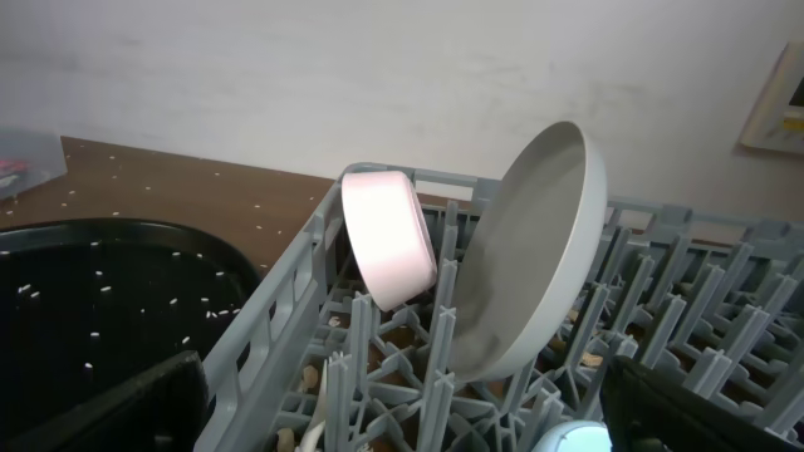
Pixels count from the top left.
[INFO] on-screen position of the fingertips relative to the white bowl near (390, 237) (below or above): below
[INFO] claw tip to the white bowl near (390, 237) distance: 197mm
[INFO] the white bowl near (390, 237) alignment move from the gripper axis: left by 7mm and down by 57mm
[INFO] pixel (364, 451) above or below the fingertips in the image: below
